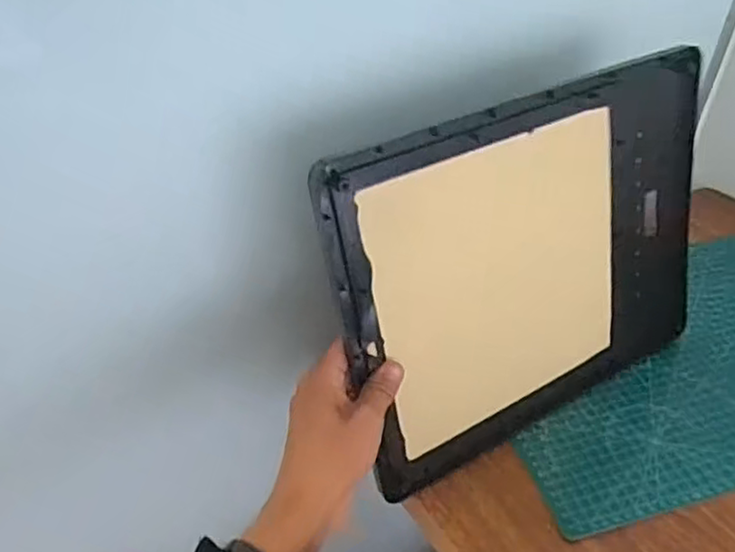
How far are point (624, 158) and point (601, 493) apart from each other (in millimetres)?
270

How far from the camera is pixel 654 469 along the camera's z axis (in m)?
0.519

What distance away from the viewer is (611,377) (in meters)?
0.599

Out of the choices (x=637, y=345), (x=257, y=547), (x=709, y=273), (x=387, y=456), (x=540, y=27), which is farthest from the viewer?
(x=540, y=27)

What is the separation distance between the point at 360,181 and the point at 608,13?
524 mm

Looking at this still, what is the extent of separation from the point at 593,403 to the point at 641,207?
179mm

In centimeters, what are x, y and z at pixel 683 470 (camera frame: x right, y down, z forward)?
(25.6, 15.8, 51.6)

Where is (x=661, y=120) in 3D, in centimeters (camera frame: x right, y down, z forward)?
(24.5, -13.0, 53.3)

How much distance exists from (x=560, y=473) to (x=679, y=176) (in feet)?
0.915

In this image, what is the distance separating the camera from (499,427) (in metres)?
0.560

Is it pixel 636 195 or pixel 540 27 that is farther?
pixel 540 27

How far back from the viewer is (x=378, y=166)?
1.363 feet

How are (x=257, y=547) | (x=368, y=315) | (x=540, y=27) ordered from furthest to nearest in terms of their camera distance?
(x=540, y=27) > (x=368, y=315) > (x=257, y=547)

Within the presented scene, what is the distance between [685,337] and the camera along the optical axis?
0.637 meters

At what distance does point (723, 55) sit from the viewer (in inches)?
30.31

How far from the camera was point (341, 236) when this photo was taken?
1.371ft

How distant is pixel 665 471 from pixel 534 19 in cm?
52.9

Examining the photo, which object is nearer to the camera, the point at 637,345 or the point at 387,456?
the point at 387,456

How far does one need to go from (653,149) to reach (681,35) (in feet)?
1.023

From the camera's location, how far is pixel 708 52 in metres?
0.761

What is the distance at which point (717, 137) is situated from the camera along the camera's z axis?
99.5 cm

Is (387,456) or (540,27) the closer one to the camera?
(387,456)

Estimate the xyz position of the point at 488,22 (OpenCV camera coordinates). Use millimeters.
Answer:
(141, -295, 757)
